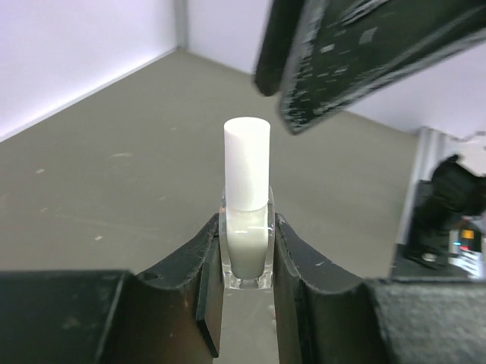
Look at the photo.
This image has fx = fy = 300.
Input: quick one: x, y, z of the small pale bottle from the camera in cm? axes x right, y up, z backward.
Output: [0.0, -1.1, -10.6]
